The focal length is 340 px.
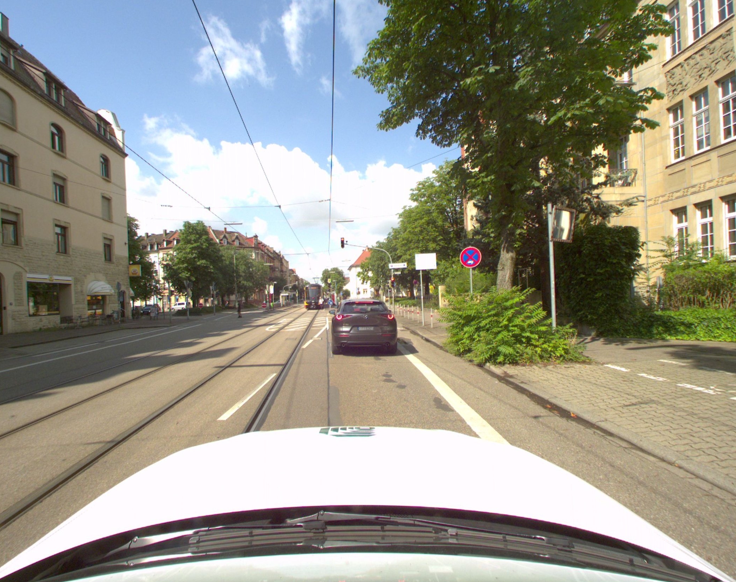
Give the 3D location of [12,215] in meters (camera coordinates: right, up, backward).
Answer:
(-20.95, 4.36, -18.51)

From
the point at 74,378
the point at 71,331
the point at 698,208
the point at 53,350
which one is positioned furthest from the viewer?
the point at 71,331

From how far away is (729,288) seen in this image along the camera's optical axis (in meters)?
12.0

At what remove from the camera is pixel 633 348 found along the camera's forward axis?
27.5ft

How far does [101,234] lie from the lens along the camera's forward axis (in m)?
26.3

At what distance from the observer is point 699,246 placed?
16267mm

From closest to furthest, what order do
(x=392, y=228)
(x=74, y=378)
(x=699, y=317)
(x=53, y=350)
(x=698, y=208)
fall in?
(x=74, y=378)
(x=699, y=317)
(x=53, y=350)
(x=698, y=208)
(x=392, y=228)

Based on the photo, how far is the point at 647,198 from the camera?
15.7 meters

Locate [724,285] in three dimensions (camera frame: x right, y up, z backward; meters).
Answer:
(11.56, 0.17, -12.13)

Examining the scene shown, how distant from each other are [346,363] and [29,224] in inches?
948

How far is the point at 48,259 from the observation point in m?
20.8

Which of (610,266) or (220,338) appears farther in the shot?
(220,338)

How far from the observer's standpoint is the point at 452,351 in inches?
375

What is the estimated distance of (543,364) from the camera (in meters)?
7.33

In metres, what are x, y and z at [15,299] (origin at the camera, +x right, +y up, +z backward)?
(-20.52, -0.52, -18.25)

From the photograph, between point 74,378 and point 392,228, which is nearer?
point 74,378

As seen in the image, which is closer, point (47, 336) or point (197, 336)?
point (197, 336)

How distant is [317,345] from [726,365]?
920cm

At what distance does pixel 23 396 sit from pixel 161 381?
2217 mm

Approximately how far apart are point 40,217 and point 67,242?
103 inches

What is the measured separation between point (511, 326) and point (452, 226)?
3168cm

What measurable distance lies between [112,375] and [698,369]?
1122cm

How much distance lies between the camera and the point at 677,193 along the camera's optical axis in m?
14.5
